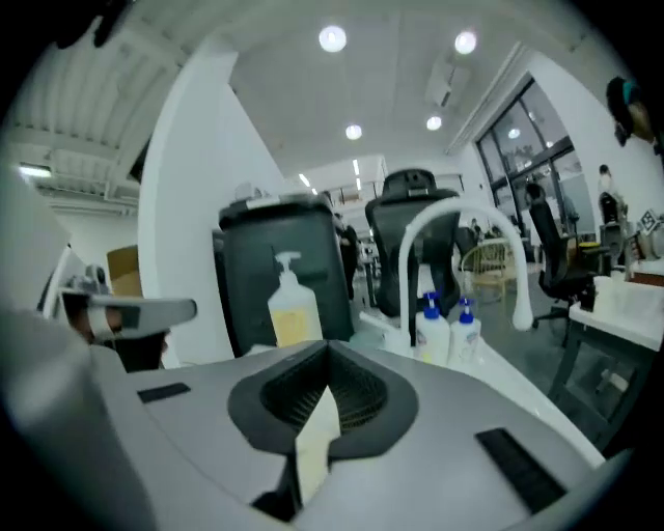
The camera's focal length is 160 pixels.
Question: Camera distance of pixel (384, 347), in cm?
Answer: Looks like 30.4 cm.

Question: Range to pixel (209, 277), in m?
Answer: The depth is 0.522 m.

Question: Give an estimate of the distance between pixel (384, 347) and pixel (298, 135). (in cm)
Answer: Close to 592.0 cm.

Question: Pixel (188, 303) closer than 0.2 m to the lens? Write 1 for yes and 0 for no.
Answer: 0

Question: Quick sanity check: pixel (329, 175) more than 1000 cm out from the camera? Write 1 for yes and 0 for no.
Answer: 0

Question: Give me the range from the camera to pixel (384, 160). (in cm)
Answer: Estimated at 527.9 cm.

